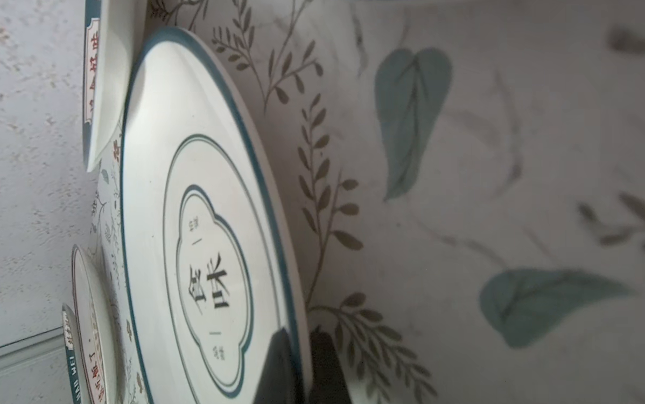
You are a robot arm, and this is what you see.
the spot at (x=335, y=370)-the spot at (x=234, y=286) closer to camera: the spot at (x=335, y=370)
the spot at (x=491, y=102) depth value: 0.064 metres
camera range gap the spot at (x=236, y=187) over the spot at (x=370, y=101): 0.046 metres
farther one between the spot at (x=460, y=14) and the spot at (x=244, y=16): the spot at (x=244, y=16)
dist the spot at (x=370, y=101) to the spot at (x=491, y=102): 0.028 metres
